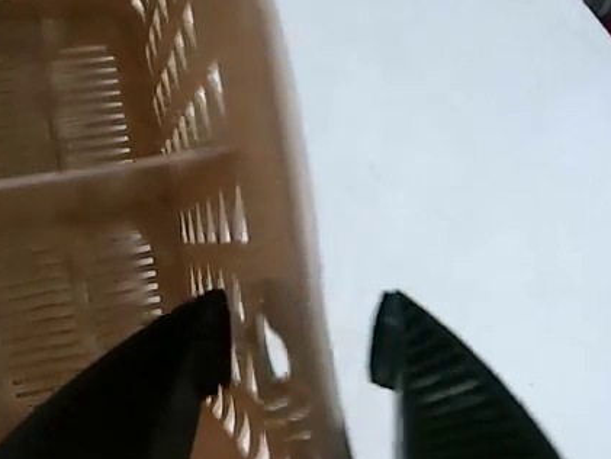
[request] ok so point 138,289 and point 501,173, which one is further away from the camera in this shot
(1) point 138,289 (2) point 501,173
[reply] 2
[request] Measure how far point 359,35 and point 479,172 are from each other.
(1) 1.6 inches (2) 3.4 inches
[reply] 2
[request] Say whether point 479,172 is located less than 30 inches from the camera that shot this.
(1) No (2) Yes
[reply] 2
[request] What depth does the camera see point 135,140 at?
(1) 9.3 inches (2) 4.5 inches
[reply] 1
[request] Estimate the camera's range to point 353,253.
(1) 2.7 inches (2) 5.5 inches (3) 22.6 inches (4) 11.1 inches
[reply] 4
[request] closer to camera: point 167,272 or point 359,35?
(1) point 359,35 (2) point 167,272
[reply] 2
